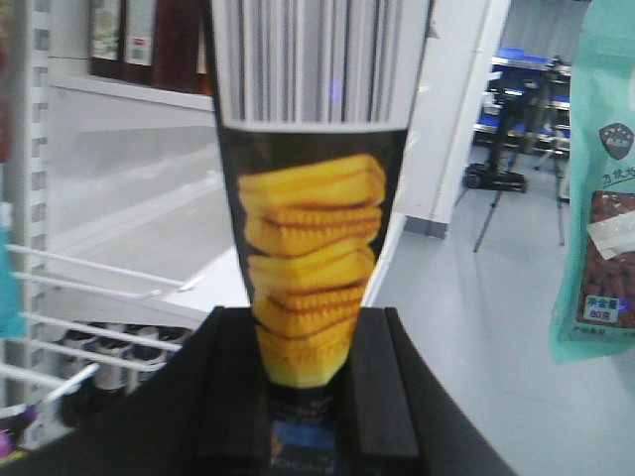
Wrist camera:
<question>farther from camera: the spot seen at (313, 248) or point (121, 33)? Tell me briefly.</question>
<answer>Point (121, 33) is farther.</answer>
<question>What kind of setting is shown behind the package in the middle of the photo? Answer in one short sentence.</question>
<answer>It is an indoor space with white shelves and racks.</answer>
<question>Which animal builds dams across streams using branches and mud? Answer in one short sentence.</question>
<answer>The beaver builds dams from branches and mud.</answer>
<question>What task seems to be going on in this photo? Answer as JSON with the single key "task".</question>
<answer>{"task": "handling a packaged food item with a gripper"}</answer>
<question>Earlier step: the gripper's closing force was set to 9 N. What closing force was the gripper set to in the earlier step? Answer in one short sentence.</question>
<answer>The gripper's closing force was set to 9 N.</answer>
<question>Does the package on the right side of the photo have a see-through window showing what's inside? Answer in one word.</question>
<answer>Yes</answer>
